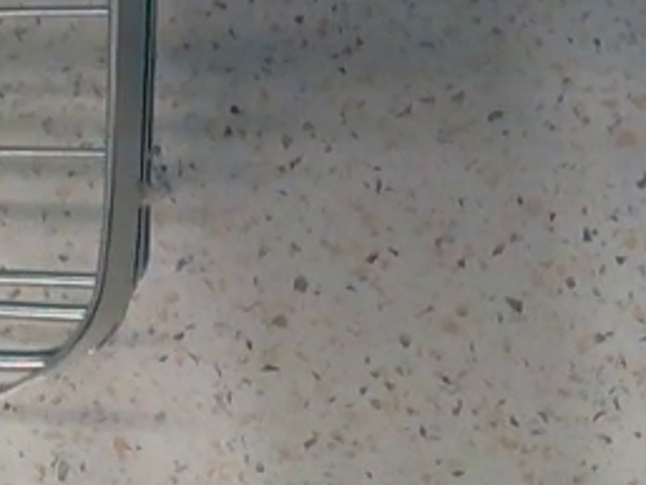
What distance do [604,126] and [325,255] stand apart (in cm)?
7.0

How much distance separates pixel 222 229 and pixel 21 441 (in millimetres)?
75

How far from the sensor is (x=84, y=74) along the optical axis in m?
0.240

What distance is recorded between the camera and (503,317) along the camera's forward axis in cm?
23.3

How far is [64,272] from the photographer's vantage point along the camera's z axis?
242 millimetres

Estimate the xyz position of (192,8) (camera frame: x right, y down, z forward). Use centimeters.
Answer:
(-3.1, -5.5, 23.7)

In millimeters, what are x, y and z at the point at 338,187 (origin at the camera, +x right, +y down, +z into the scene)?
(3, -13, 236)

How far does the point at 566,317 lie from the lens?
0.232 meters

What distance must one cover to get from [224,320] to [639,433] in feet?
0.332

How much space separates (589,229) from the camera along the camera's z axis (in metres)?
0.232

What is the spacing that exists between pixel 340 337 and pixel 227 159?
5.1 cm

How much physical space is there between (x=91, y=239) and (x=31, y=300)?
0.022 meters

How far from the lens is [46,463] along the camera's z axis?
0.243 metres

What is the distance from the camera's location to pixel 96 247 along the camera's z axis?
241mm

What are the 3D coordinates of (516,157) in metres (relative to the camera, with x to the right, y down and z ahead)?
(0.044, -0.019, 0.233)

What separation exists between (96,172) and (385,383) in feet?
0.285

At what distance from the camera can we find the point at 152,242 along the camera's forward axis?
0.239m

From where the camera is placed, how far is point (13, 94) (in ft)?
0.791
